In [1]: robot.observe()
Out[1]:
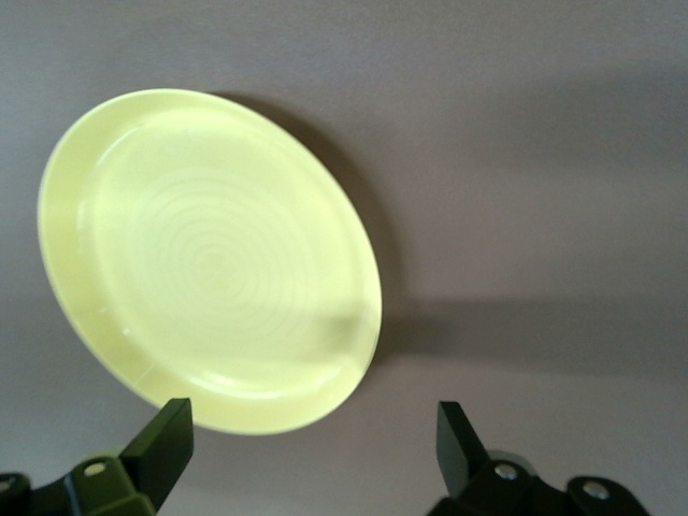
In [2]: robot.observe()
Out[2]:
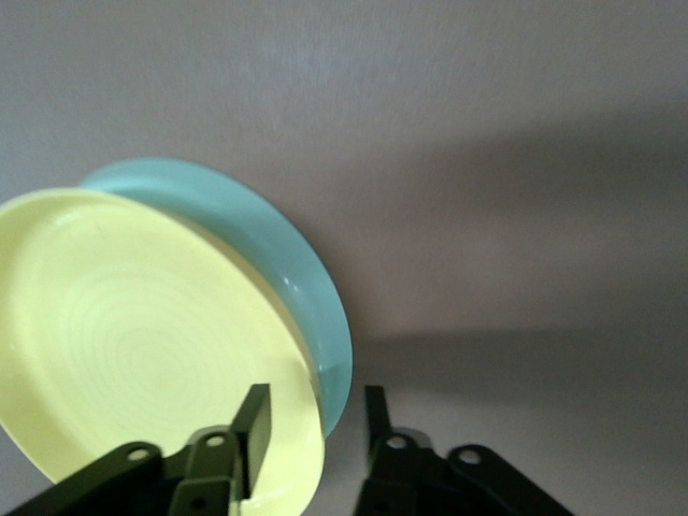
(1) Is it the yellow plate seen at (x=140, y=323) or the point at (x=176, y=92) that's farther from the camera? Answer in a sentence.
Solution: That would be the yellow plate seen at (x=140, y=323).
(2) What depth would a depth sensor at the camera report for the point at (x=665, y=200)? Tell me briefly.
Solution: About 140 millimeters from the camera.
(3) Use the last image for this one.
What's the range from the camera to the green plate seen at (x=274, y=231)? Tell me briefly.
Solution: Maybe 180 millimeters.
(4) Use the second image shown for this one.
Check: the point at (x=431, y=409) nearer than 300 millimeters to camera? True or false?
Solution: true
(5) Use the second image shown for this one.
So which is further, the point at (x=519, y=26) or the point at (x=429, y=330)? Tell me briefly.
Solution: Probably the point at (x=429, y=330).
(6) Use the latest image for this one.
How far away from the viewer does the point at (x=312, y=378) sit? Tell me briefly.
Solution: Approximately 170 millimeters.
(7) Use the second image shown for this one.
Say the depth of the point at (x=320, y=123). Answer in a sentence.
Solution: The camera is 162 millimeters from the point at (x=320, y=123).
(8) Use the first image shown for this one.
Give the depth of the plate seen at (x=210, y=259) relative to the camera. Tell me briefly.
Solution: Estimated at 214 millimeters.
